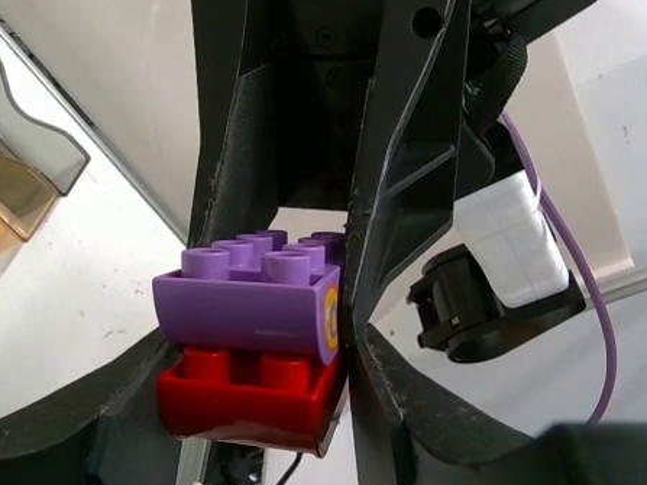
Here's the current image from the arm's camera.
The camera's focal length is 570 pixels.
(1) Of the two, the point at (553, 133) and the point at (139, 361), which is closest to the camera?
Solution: The point at (139, 361).
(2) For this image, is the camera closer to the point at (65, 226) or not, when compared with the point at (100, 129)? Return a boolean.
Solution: True
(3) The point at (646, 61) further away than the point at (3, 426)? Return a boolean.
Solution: True
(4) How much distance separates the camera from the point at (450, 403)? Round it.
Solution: About 0.09 m.
